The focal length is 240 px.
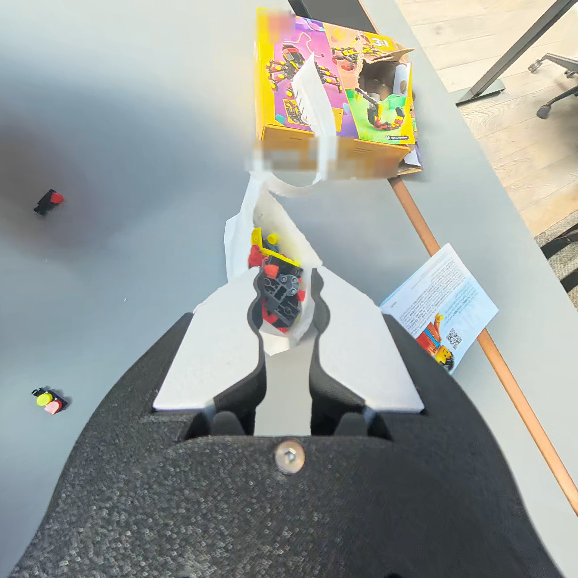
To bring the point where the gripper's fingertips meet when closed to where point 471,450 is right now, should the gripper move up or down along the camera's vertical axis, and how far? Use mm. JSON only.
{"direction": "down", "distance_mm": 46}

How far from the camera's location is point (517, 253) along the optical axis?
0.32 m

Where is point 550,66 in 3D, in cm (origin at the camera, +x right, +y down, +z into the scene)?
(193.5, -164.5, 179.7)

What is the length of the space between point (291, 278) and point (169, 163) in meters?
0.18

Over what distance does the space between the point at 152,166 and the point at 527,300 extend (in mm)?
464

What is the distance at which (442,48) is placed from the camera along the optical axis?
1.53 metres

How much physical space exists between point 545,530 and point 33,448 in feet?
1.57

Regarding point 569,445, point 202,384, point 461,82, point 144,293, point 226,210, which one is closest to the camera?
point 202,384

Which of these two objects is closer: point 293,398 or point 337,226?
point 293,398

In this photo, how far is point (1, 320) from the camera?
7.08 inches

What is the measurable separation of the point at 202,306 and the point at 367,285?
204 millimetres

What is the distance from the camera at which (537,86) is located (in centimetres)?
169.9

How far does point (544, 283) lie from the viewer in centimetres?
32.6

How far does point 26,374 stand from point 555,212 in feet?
7.48

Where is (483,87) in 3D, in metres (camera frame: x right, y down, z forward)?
(1.156, -1.198, 1.443)

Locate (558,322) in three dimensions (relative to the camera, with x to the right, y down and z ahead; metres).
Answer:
(0.353, 0.044, 0.318)

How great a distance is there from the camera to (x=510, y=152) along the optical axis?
58.26 inches

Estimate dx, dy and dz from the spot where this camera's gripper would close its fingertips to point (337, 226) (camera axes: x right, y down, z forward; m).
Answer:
(0.054, -0.058, 0.123)

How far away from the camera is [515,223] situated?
0.34 meters

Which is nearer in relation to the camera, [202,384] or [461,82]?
[202,384]

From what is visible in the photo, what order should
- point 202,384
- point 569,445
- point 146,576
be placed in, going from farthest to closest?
point 569,445 → point 202,384 → point 146,576

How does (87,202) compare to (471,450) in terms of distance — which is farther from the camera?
(87,202)

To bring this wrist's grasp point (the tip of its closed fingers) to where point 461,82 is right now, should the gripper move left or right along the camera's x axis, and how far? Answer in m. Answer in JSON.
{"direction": "right", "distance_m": 1.070}

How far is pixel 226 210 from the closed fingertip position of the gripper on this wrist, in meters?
0.13

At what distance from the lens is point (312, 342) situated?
23.4 centimetres

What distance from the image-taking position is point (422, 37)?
4.938 feet

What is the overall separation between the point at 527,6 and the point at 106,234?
3.40 m
